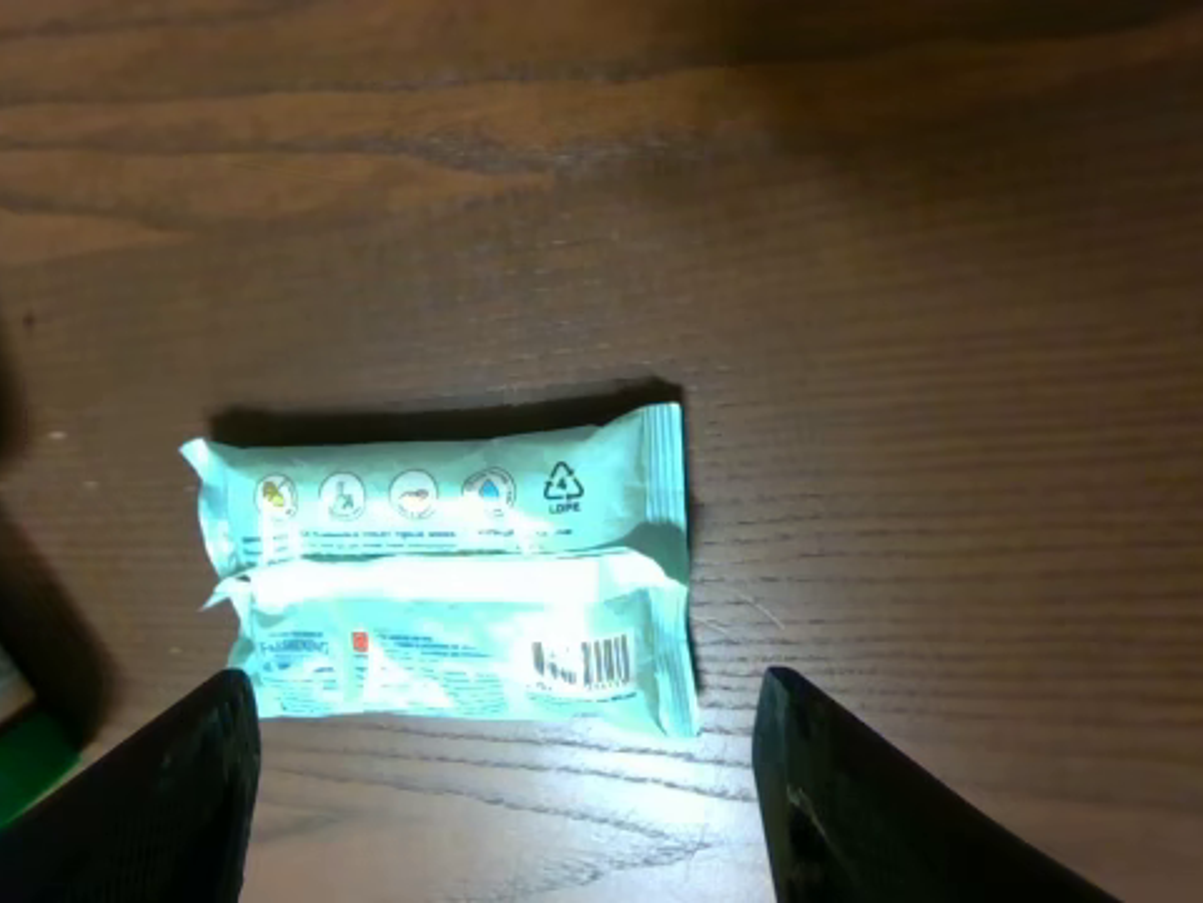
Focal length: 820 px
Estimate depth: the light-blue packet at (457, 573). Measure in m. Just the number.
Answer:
0.203
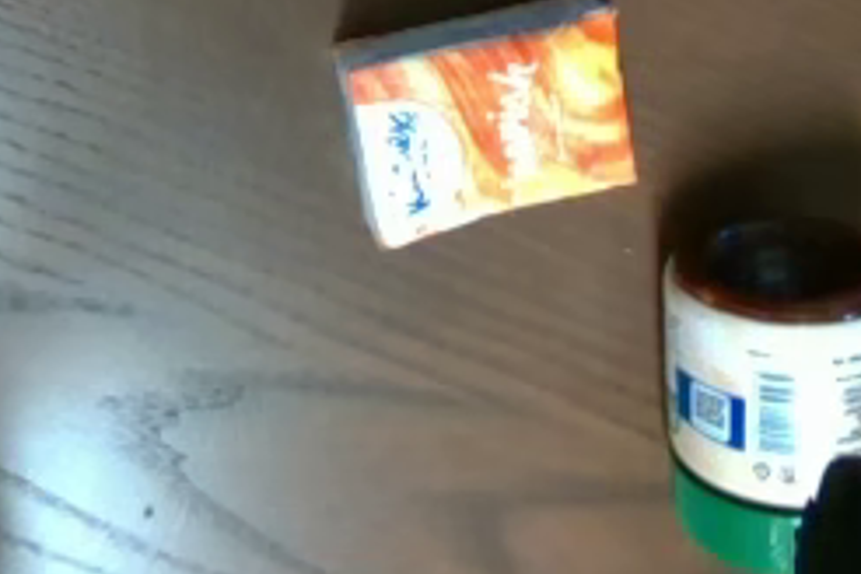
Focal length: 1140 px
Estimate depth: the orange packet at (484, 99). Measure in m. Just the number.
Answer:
0.293
